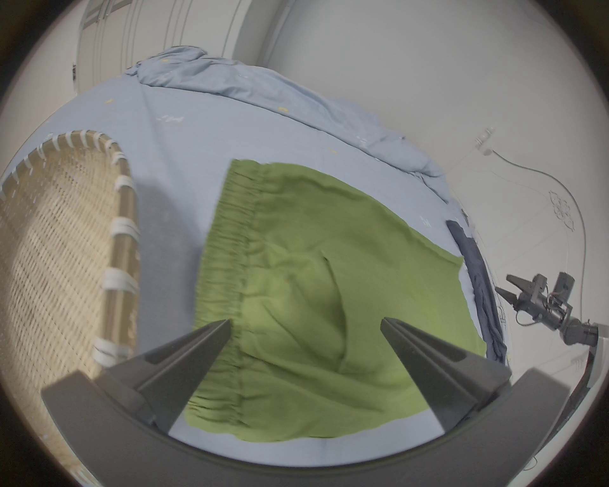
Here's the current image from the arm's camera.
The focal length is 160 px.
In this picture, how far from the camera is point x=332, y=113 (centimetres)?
It's about 40.1 cm away.
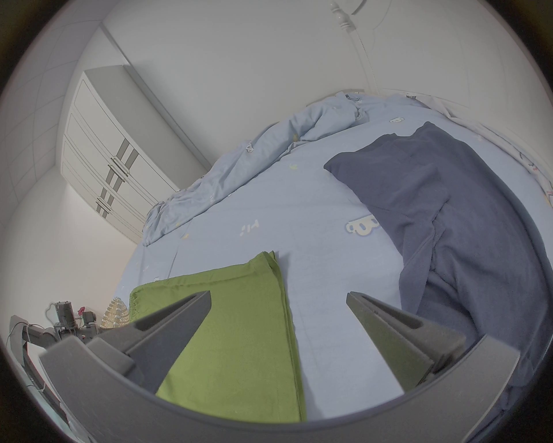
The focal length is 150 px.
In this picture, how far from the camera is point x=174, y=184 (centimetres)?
It's about 108.2 cm away.
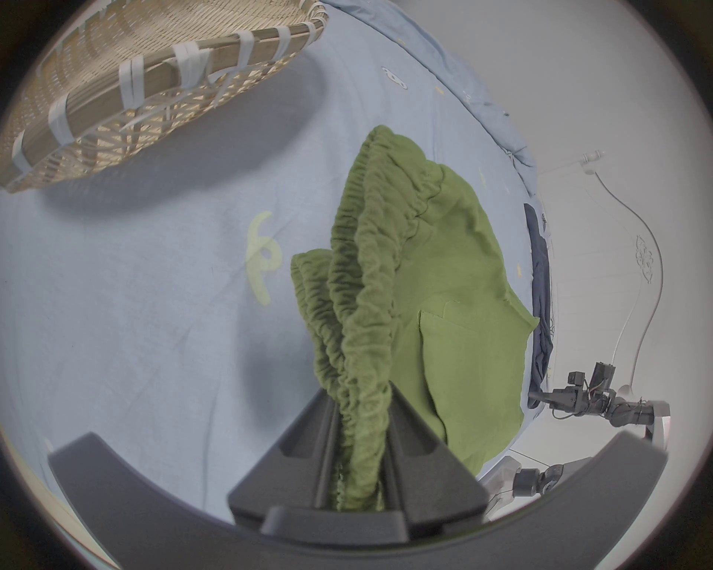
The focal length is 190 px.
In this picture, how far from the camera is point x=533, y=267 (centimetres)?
It's about 48.5 cm away.
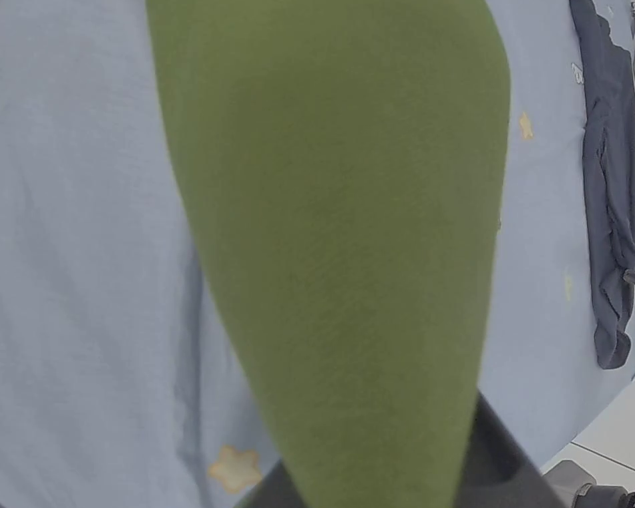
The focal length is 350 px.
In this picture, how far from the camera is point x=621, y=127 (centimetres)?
It's about 47.5 cm away.
